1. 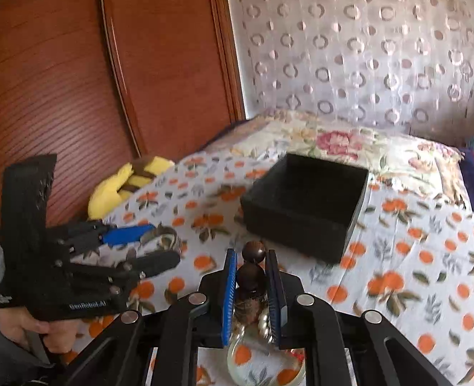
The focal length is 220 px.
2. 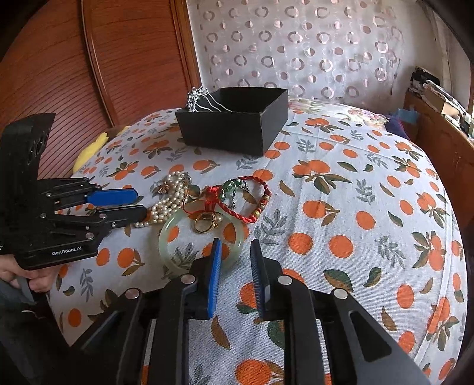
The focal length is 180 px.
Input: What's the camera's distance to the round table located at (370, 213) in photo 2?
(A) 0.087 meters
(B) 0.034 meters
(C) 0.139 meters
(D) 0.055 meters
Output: C
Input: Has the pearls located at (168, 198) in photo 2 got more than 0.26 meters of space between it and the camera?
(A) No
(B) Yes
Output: A
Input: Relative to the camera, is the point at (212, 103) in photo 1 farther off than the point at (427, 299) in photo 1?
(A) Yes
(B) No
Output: A
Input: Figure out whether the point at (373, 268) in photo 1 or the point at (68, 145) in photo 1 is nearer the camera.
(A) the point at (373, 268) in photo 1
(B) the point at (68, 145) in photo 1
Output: A
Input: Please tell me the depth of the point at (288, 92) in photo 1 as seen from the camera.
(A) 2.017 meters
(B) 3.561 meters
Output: A
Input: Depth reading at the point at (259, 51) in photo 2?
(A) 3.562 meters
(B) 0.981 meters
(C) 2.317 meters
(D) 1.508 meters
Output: D
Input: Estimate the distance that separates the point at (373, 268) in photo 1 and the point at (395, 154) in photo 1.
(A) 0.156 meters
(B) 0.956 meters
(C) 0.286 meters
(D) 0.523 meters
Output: B
